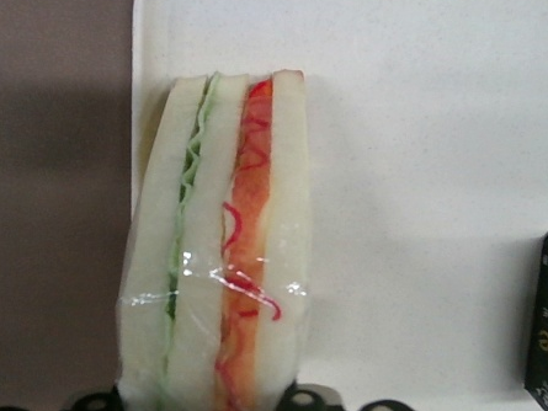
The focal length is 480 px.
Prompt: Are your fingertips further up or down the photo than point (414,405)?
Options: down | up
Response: up

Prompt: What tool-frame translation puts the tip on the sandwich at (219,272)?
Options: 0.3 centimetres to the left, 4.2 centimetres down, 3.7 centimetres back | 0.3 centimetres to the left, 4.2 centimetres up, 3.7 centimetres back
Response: 0.3 centimetres to the left, 4.2 centimetres up, 3.7 centimetres back

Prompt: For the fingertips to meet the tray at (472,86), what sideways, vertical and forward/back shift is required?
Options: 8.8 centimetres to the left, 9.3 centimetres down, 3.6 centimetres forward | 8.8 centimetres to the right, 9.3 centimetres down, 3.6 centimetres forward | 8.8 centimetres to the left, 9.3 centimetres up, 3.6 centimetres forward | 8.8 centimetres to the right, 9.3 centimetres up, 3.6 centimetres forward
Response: 8.8 centimetres to the right, 9.3 centimetres up, 3.6 centimetres forward

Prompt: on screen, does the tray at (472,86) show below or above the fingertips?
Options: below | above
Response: above

